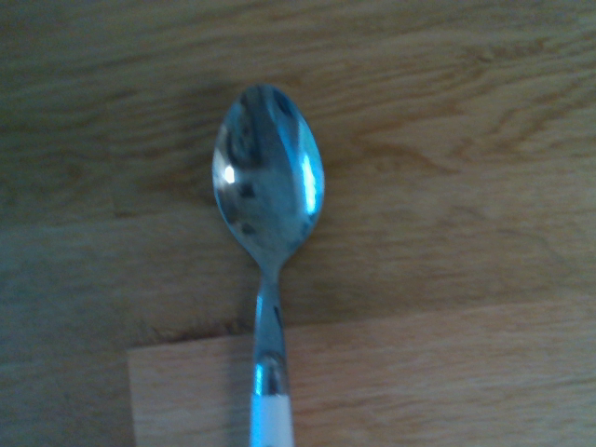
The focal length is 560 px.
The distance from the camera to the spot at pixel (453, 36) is 232 mm.
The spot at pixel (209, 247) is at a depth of 224 mm.
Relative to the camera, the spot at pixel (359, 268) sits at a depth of 219 mm.
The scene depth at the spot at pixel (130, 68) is 237 mm.
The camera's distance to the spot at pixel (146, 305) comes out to 222 mm.
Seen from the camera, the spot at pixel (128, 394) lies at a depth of 217 mm.
